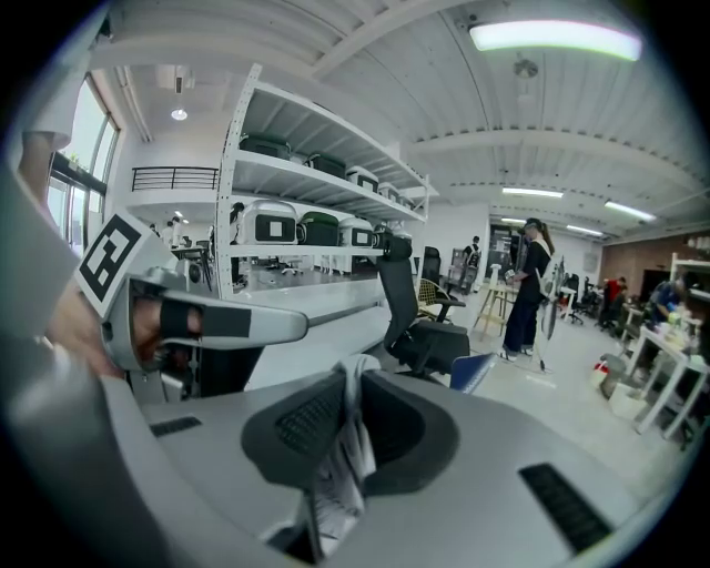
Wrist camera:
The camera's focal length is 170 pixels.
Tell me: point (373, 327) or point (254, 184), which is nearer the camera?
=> Point (254, 184).
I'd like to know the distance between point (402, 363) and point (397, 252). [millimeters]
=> 1021 millimeters.
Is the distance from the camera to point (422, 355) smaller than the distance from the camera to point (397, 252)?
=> Yes.
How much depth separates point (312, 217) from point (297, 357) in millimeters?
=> 200 millimeters.
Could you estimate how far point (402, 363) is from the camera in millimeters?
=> 1439 millimeters.
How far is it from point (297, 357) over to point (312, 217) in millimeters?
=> 1038 millimeters.
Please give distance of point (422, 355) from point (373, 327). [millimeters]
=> 987 millimeters.
